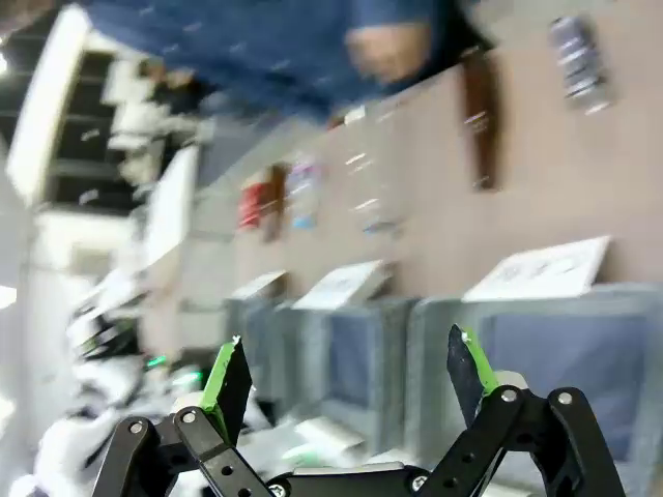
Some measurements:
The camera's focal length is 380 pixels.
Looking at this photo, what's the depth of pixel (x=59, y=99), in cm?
Approx. 395.3 cm
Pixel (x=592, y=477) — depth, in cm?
Approx. 6.1 cm
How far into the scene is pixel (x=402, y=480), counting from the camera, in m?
Approx. 0.077 m
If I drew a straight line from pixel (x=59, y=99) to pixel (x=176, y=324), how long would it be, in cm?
Approx. 441.5 cm
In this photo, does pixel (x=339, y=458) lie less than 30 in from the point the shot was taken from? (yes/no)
Yes
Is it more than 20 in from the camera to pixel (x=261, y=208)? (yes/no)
Yes
